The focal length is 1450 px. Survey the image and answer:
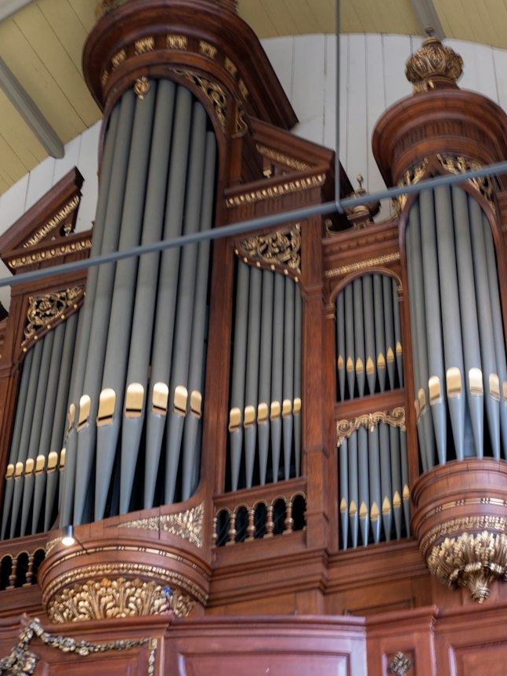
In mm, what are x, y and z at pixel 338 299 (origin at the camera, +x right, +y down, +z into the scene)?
(531, -239, 9118)

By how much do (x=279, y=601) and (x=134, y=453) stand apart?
45.8 inches

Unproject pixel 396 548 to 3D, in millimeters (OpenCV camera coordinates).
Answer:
(771, 1133, 7868)

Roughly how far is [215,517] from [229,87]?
350cm

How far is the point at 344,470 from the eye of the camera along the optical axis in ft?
27.2

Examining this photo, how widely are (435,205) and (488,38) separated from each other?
2515 millimetres

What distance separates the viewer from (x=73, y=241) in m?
10.3

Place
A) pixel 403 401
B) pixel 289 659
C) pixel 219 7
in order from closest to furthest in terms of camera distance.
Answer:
pixel 289 659 → pixel 403 401 → pixel 219 7

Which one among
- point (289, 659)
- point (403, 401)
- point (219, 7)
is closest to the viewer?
point (289, 659)

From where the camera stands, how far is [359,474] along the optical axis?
8255 millimetres

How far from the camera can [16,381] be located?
9.76 m

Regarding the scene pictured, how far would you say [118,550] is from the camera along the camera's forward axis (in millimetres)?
7819

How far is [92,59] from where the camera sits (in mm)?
10654

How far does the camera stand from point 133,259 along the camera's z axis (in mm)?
9217

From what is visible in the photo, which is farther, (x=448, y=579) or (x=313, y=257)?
(x=313, y=257)

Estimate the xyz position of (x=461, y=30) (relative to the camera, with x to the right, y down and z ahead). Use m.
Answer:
(1.58, -2.32, 10.98)

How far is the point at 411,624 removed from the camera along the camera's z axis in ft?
22.2

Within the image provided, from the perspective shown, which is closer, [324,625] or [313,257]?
[324,625]

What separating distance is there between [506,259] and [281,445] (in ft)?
5.80

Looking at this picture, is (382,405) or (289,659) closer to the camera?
(289,659)

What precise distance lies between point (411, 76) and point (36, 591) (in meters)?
4.17

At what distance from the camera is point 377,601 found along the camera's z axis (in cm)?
779

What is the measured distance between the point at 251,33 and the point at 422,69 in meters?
1.44
